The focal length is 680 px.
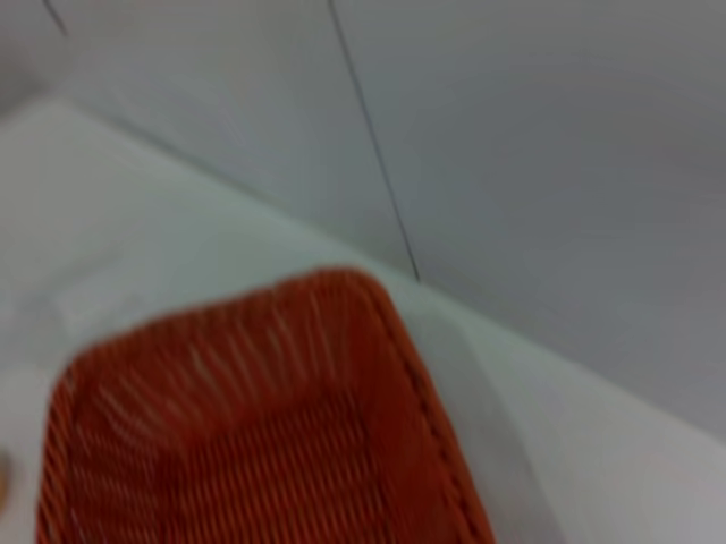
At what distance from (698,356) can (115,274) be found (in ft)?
1.615

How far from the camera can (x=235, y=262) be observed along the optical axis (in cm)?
61.4

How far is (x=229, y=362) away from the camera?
47.1cm

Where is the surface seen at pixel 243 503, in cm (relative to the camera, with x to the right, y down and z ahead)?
(-8.4, 15.3, 45.9)

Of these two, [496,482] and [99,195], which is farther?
[99,195]

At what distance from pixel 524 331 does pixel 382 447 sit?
13.1 centimetres

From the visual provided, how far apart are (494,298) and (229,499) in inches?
8.91

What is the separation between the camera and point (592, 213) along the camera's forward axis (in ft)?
1.126

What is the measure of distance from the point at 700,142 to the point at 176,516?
38.7cm

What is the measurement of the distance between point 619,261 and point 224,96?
1.118ft

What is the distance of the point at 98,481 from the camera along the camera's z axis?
0.420 metres

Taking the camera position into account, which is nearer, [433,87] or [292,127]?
[433,87]

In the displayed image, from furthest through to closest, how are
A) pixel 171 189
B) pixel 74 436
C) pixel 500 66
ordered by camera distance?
pixel 171 189
pixel 74 436
pixel 500 66

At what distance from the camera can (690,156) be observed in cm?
27.7

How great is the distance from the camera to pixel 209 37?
490 millimetres

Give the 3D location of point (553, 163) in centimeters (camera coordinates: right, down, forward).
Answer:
(8.9, -5.4, 33.6)

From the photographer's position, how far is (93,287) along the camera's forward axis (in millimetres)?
635

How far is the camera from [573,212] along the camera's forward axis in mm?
353

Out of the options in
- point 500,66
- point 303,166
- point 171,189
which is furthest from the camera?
point 171,189

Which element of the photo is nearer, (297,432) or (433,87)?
(433,87)

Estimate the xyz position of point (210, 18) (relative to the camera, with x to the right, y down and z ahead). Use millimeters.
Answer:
(-108, -173, 469)

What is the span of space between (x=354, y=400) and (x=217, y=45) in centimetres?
27.1

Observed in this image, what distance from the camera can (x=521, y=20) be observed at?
0.934 ft
